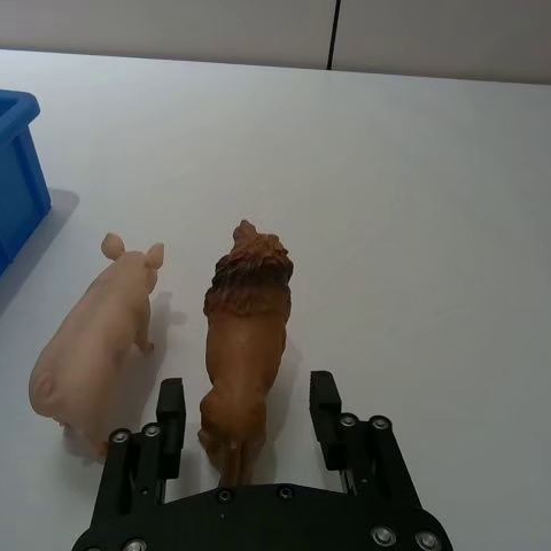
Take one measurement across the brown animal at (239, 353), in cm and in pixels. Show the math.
True size ~ 2.7 cm
Edge pixels: (207, 349), (280, 359)
Size in the image = sqrt((280 - 207)**2 + (359 - 349)**2) = 74 px
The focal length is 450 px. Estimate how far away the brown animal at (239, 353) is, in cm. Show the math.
Depth = focal length * true size / size in the image = 450 * 2.7 / 74 = 16.4 cm
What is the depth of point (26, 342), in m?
0.22
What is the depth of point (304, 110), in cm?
40.8
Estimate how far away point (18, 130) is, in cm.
24.3
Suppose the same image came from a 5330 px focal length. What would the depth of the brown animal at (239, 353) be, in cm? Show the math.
Depth = focal length * true size / size in the image = 5330 * 2.7 / 74 = 194.5 cm
